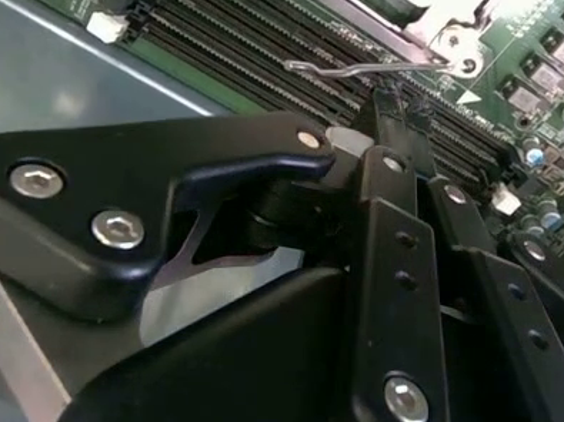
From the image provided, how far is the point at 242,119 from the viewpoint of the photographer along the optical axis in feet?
0.357

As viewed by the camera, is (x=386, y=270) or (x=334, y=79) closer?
(x=386, y=270)

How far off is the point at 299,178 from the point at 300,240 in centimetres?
1.3

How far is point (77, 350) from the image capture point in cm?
7.1

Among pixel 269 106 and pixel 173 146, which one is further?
pixel 269 106

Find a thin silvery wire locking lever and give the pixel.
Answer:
(349, 73)

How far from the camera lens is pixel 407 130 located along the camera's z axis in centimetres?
14.1

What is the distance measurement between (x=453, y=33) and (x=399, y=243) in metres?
0.109

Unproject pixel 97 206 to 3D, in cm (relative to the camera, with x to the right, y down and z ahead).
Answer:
(-2.4, -0.1, 7.7)

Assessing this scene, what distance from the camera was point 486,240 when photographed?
4.28 inches

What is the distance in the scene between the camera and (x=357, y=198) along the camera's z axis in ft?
0.339

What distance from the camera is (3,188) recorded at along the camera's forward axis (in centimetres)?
7.3

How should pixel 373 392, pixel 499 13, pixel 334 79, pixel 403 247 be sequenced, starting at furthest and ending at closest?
pixel 334 79 > pixel 499 13 > pixel 403 247 > pixel 373 392

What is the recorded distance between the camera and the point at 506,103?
19.2 cm

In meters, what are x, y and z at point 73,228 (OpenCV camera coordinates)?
(-0.025, 0.002, 0.072)

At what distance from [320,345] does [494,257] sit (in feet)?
0.133

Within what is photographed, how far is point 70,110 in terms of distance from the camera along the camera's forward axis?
0.194 metres

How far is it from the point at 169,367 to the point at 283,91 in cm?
14.7
